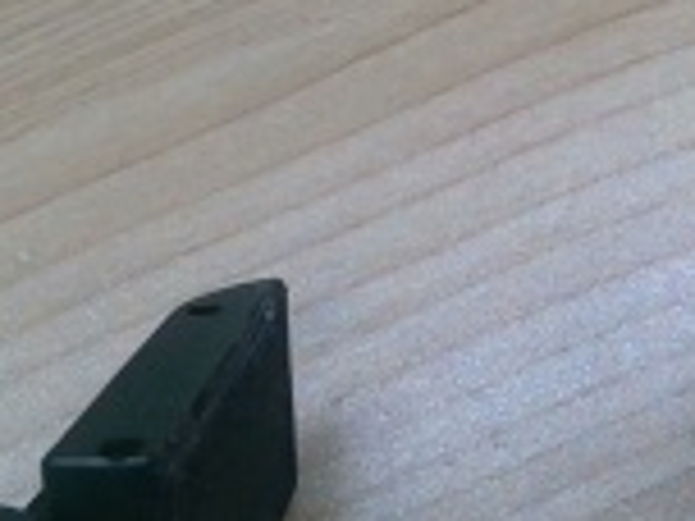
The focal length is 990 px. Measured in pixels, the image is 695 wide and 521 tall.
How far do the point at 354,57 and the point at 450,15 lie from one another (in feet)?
0.051

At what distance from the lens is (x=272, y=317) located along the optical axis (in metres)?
0.087

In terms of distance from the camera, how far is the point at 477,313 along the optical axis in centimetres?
11.6

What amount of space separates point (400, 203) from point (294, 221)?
13mm

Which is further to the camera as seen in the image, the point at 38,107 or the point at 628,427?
the point at 38,107

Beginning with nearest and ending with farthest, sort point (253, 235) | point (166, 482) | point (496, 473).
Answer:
point (166, 482) → point (496, 473) → point (253, 235)

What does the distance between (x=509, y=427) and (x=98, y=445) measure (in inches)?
2.13

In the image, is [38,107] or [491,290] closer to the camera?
[491,290]

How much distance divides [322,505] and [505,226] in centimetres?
4.1

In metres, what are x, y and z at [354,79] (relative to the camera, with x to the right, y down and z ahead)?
(0.001, -0.025, 0.138)

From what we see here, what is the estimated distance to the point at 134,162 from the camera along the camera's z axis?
0.134 metres

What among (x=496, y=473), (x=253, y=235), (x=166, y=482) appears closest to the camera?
(x=166, y=482)

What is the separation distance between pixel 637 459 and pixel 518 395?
0.015 meters

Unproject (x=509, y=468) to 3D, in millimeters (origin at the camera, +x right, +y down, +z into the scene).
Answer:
(18, 23, 106)

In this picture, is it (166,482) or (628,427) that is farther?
(628,427)

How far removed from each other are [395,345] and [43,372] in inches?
1.60

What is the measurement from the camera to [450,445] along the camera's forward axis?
108mm

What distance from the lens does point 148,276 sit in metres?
0.124

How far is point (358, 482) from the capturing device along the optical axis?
0.351 feet

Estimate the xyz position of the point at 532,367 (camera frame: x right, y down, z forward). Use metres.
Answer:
(0.021, 0.012, 0.112)

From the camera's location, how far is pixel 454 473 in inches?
4.18

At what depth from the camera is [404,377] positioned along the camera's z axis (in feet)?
0.371

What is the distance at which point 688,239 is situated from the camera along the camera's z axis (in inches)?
4.67
